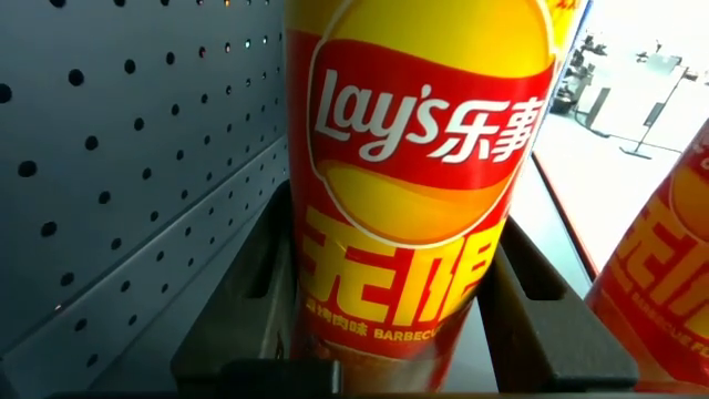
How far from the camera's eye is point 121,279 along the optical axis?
0.187 metres

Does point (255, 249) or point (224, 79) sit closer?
point (255, 249)

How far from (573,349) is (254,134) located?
11.06 inches

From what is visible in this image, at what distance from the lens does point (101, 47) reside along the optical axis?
146mm

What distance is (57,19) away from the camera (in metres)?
0.124

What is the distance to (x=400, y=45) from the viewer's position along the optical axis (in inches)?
2.21

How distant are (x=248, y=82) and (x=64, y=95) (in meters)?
0.153

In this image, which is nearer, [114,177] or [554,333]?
[554,333]

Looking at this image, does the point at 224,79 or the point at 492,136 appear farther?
the point at 224,79

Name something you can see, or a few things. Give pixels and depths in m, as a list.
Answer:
- red can [421,166]: 0.065 m

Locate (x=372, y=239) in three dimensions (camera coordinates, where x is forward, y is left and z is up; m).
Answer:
(0.074, -0.004, -0.007)

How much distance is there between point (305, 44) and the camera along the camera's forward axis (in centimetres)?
6.3

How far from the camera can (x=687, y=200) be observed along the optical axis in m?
0.109

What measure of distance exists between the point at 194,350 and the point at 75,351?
0.147 m

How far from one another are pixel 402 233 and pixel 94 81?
152 mm

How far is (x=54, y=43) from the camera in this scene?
0.128 metres

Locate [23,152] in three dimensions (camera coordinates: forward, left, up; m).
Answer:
(0.130, 0.120, 0.019)

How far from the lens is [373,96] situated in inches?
2.39
